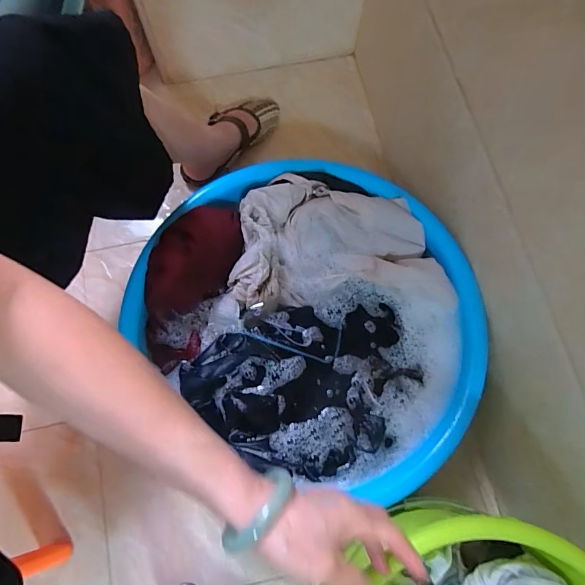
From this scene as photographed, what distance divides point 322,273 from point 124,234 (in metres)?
0.411

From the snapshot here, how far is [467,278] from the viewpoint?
593mm

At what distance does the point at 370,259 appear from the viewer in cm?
60.6

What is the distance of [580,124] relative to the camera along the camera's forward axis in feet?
1.248

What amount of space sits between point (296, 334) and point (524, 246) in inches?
12.15

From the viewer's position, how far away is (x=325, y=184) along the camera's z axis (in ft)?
1.989

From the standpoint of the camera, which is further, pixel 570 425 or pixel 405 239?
pixel 405 239

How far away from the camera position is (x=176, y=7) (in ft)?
2.345

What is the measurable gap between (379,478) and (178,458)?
34.0cm

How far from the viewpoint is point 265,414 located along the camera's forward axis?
1.754 ft

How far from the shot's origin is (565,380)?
44.3 centimetres

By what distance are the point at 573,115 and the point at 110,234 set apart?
0.729m

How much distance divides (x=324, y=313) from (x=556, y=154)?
0.333 meters

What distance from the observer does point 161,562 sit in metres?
0.619

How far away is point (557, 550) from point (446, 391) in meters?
0.210

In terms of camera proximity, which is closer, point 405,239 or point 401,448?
point 401,448

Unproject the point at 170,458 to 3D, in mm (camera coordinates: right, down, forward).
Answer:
(-83, 113, 275)

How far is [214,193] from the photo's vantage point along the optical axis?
2.030 ft

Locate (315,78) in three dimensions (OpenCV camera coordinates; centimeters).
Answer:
(5.2, -47.5, 89.8)

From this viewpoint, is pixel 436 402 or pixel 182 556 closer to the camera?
pixel 436 402

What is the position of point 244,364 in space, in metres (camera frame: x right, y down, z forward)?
(-0.067, 0.100, 0.564)

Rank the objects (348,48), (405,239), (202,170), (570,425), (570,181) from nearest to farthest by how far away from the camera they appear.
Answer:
(570,181) → (570,425) → (405,239) → (202,170) → (348,48)

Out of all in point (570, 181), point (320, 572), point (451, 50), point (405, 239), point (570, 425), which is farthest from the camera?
point (405, 239)
